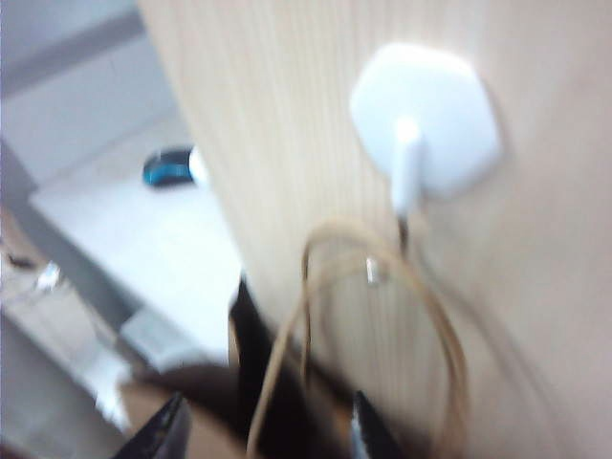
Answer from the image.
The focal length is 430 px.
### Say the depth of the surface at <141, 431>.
approximately 7.9 cm

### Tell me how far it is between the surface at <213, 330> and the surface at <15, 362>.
approximately 53.4 cm

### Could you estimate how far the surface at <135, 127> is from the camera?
approximately 68.5 cm

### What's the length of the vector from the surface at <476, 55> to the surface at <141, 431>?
approximately 8.7 cm

